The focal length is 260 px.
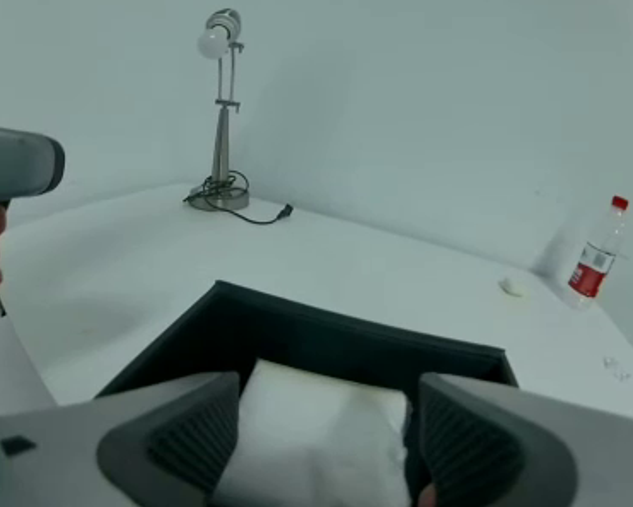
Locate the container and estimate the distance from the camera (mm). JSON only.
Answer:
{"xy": [360, 323], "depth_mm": 165}

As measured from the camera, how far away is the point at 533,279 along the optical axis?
471mm

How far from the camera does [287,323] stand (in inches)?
6.73

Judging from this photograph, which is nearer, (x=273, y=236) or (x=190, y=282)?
(x=190, y=282)

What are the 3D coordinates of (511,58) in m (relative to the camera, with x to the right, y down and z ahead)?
(0.397, -0.396, 0.370)

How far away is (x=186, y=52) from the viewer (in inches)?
25.19

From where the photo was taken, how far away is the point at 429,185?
54.1 centimetres

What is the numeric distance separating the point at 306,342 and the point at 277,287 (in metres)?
0.185

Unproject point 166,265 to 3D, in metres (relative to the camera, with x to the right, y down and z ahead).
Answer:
(-0.227, 0.019, 0.358)

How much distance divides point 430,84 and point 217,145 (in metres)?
0.501

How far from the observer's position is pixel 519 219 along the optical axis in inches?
18.85

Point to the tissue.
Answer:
[321, 460]

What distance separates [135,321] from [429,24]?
2.418 feet

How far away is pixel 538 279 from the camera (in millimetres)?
476

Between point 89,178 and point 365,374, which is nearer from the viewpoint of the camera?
point 365,374

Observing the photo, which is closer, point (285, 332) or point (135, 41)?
point (285, 332)

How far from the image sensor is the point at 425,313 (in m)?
0.336

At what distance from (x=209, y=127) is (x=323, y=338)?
32.08 inches

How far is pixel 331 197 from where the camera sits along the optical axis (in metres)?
0.649
